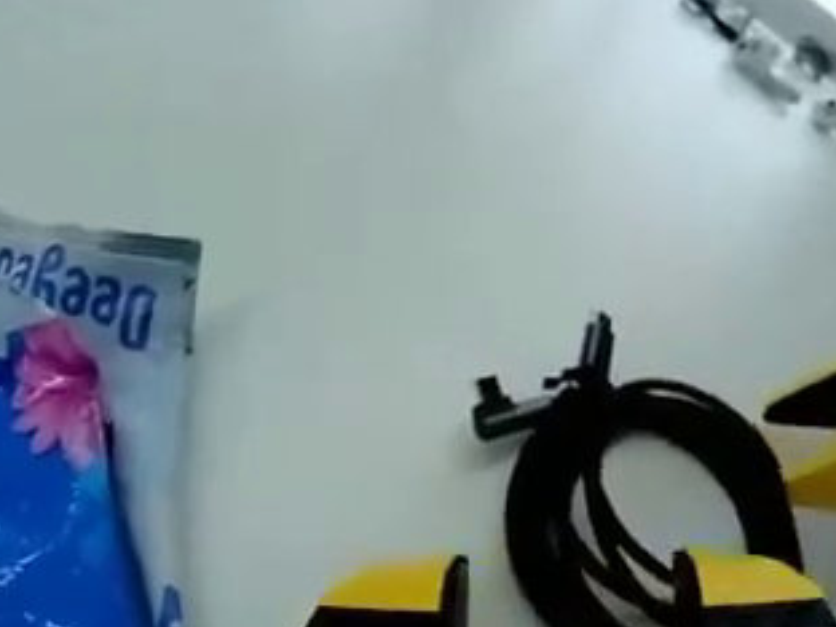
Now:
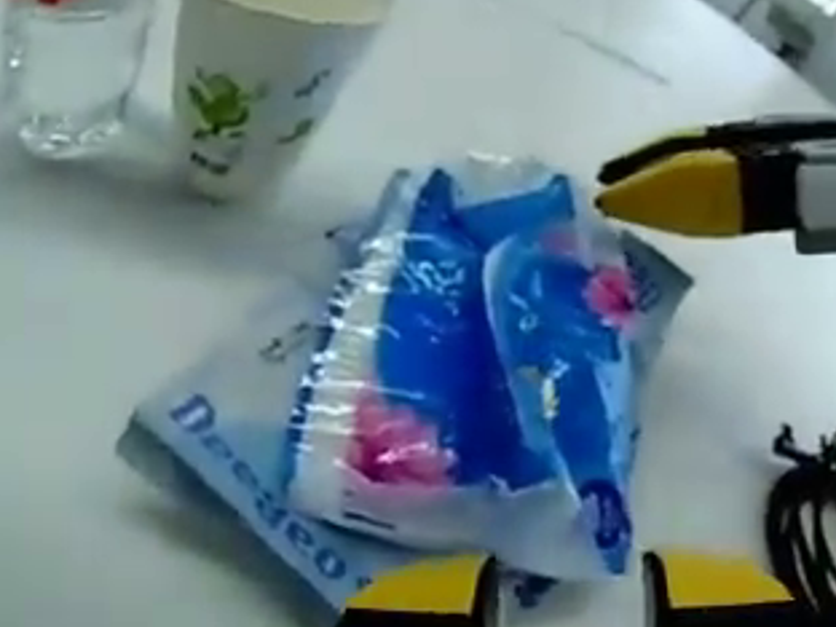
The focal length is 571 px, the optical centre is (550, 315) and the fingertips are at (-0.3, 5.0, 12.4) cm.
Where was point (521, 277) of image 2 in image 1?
out of view
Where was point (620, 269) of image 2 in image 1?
[48, 315]
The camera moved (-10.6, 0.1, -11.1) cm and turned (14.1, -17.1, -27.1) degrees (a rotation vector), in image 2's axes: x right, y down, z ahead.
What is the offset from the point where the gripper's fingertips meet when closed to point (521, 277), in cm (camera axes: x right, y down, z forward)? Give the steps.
Match in image 1: out of view, so can't triangulate
Estimated depth ~ 19.1 cm
Right of the camera = (x - centre x) * depth / focal length = (521 - 550) * 19.1 / 571 = -1.0 cm
Down from the camera = (y - centre y) * depth / focal length = (277 - 315) * 19.1 / 571 = -1.3 cm
Offset = (right, down, depth) - fingertips = (-1.0, -1.3, 19.1) - (-0.3, 5.0, 12.4) = (-0.7, -6.3, 6.7) cm
Between the fingers? no
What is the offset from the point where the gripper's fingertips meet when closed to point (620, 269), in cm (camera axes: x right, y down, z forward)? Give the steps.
Match in image 1: (48, 315)
Lens distortion: too large to triangulate
Estimated depth ~ 24.1 cm
Right of the camera = (x - centre x) * depth / focal length = (620 - 550) * 24.1 / 571 = 3.0 cm
Down from the camera = (y - centre y) * depth / focal length = (269 - 315) * 24.1 / 571 = -1.9 cm
Offset = (right, down, depth) - fingertips = (3.0, -1.9, 24.1) - (-0.3, 5.0, 12.4) = (3.3, -6.9, 11.7) cm
Between the fingers? no
